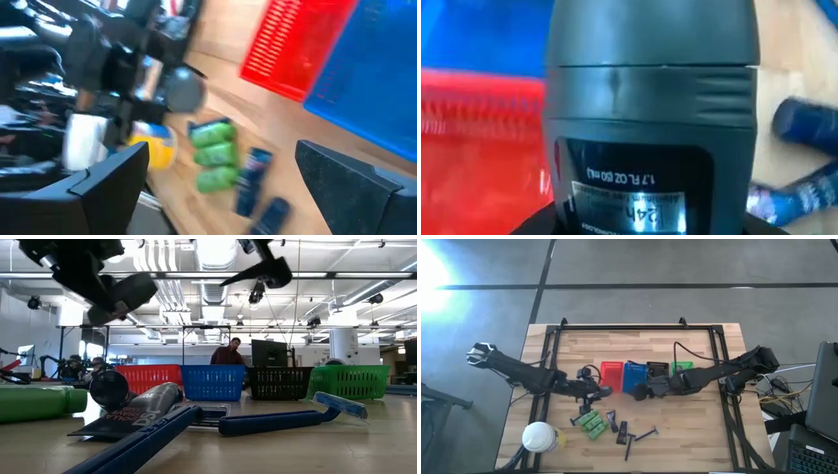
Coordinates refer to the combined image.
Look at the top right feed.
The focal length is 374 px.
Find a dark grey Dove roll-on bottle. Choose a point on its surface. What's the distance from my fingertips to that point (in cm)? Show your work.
Where the fingertips would meet: at (641, 218), depth: about 11.0 cm
Dark grey Dove roll-on bottle: at (644, 114), depth: about 6.6 cm
Ahead = object depth - fingertip depth = 6.6 - 11.0 = -4.4 cm
Right of the fingertips: about -0.3 cm
Down from the fingertips: about -2.6 cm
Total distance = sqrt(ahead^2 + right^2 + down^2) = sqrt((-4.4)^2 + (-0.3)^2 + (-2.6)^2) = 5.1 cm
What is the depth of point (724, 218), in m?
0.074
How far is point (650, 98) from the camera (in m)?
0.066
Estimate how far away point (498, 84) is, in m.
0.209
